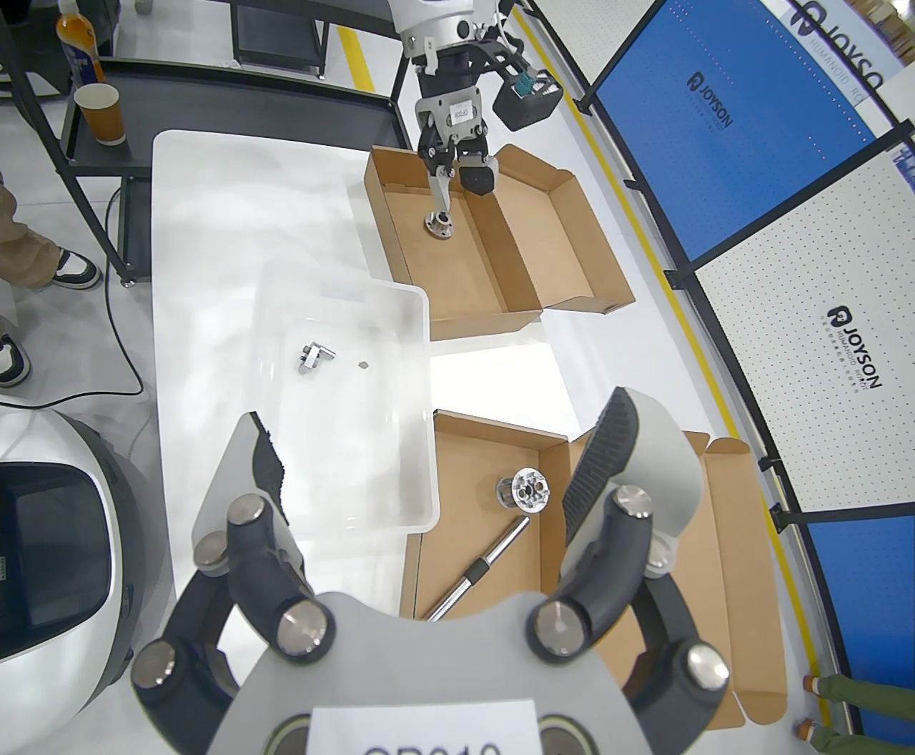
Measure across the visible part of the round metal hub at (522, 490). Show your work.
Real span ≈ 5.5 cm
Endpoints: (516, 472), (530, 514)
Apparent span = √((530 − 516)² + (514 − 472)²) = 44 px
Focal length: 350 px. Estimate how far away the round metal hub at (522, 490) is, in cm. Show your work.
Distance = focal length × real span ÷ apparent span = 350 × 5.5 ÷ 44 = 43.8 cm
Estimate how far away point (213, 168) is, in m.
0.497
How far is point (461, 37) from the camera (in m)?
0.316
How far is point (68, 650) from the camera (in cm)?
46.5
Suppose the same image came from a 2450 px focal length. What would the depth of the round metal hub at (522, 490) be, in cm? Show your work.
Distance = focal length × real span ÷ apparent span = 2450 × 5.5 ÷ 44 = 306.2 cm
